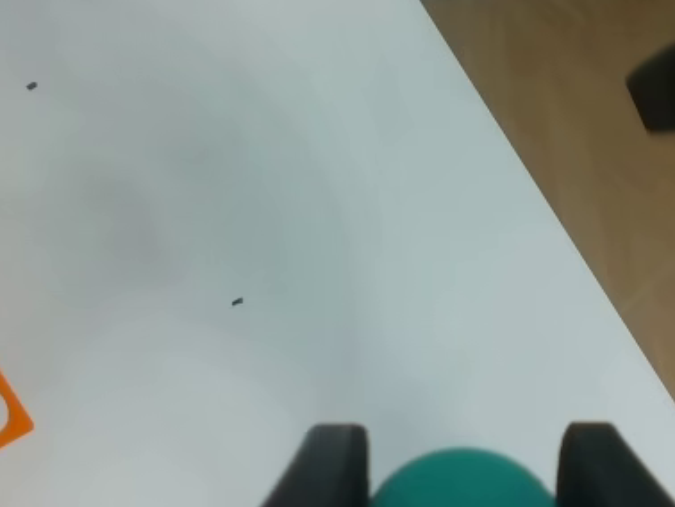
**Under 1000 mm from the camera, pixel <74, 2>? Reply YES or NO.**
YES

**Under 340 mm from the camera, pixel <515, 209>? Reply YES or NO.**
NO

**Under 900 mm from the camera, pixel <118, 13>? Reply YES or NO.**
YES

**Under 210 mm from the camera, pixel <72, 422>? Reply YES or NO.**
NO

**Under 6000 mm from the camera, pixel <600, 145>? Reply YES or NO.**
YES

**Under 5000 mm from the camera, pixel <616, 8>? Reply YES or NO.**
YES

